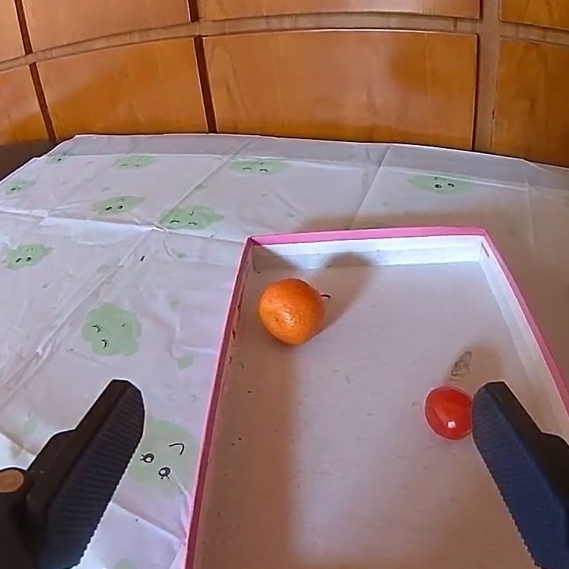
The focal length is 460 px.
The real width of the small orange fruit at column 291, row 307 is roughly 0.039 m.
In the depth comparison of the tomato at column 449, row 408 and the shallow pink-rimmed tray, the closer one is the shallow pink-rimmed tray.
